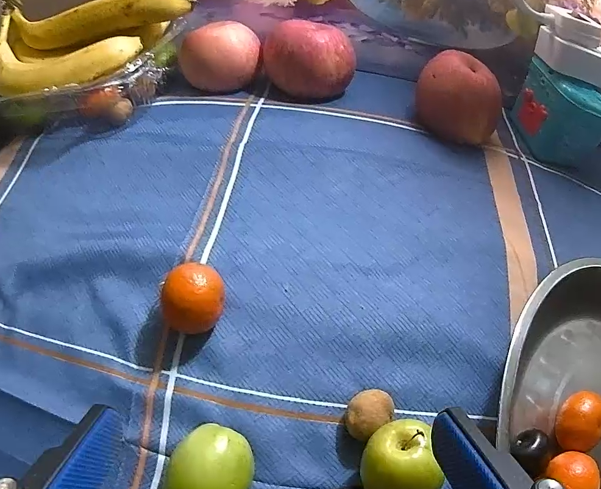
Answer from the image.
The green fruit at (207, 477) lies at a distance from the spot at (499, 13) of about 42 cm.
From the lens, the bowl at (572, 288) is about 20 cm away.
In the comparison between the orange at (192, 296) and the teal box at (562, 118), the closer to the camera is the orange.
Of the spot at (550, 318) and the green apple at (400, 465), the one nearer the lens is the green apple at (400, 465).
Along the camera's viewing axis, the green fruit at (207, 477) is 12 cm out.
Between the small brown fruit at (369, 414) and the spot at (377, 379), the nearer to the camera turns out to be the small brown fruit at (369, 414).
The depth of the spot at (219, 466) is 13 cm.
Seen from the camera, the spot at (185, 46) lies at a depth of 28 cm.
